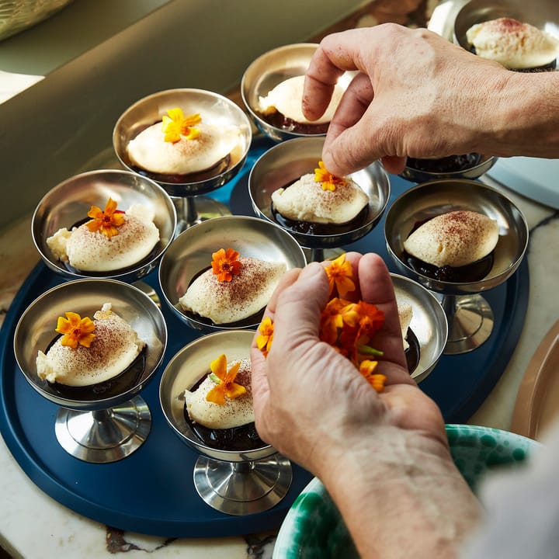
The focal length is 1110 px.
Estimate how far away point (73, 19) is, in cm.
73.6
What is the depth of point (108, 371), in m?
0.63
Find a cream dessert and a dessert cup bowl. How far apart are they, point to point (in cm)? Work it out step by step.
Cream dessert: pixel (182, 144), depth ≈ 74.9 cm
Dessert cup bowl: pixel (213, 463), depth ≈ 63.2 cm
Gap across the image ≈ 19.8 cm
Depth gap = 74.9 − 63.2 = 11.7 cm
Straight-line distance = √(gap across the image² + depth gap²) = √(19.8² + 11.7²) = 23.0 cm
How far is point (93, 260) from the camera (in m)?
0.69
